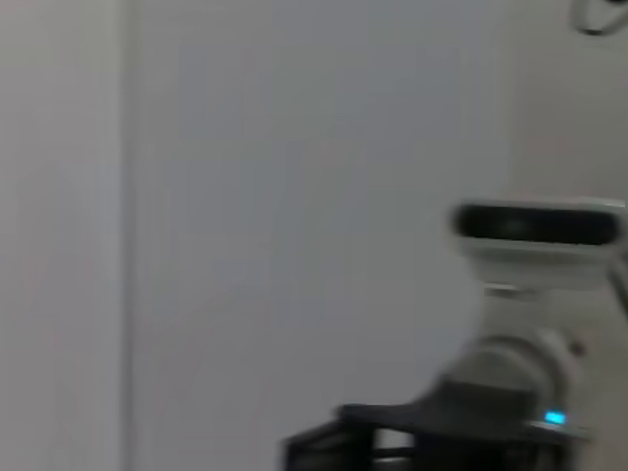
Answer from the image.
Operator: does the spot at <619, 94> sit further than 3000 millimetres away from the lens
Robot: No
Operator: The spot at <195, 85> is how far from the camera? Answer in mm. A rough figure will do. Number only.
Robot: 846
Operator: Tell me how far into the scene the spot at <13, 382> sits, measured from the camera. Answer in mm. A rough figure will do. Number only.
Robot: 714
